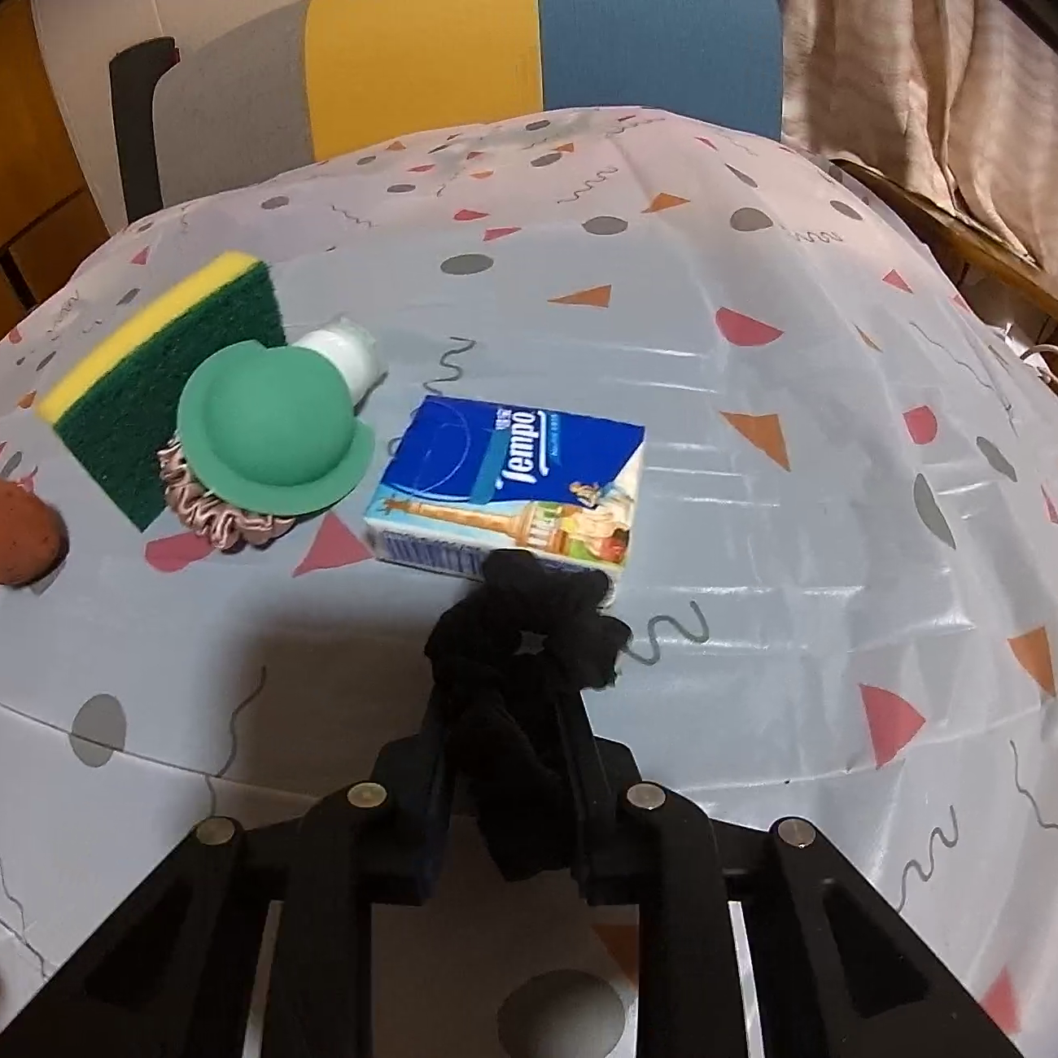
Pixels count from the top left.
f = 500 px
In a mirrored, selfie-style preview of this shot, which way from the pink scrunchie seen at 225,518 is the blue tissue pack: left or right?
Answer: Left
To push the pink scrunchie seen at 225,518 off the farther of the photo's left and right edges, which side of it do I poke, right or left?
Answer: Left
If the hand sits mid-frame, which side of it, left or right, has less room to spare because of the green silicone cap seen at 273,428?
Answer: Left
To widen the gap between the green silicone cap seen at 273,428 and the black scrunchie seen at 530,644, which way in the picture should the green silicone cap seen at 273,428 be slid, left or right?
Answer: Left
